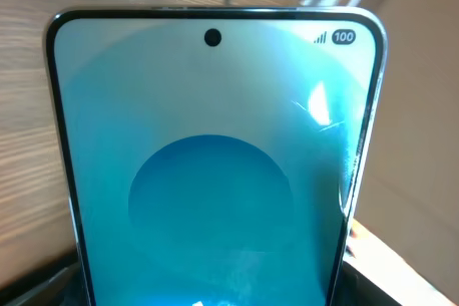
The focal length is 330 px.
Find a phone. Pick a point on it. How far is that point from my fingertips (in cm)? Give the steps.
Where the fingertips would meet: pixel (205, 279), depth ≈ 9.5 cm
Phone: pixel (213, 98), depth ≈ 6.9 cm
Forward = object depth - fingertip depth = 6.9 - 9.5 = -2.6 cm
Right of the fingertips ≈ 0.2 cm
Down from the fingertips ≈ -4.8 cm
Distance = √(forward² + right² + down²) = √((-2.6)² + 0.2² + (-4.8)²) = 5.5 cm
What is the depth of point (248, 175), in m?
0.076
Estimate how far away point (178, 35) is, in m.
0.065
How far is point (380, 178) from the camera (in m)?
0.795
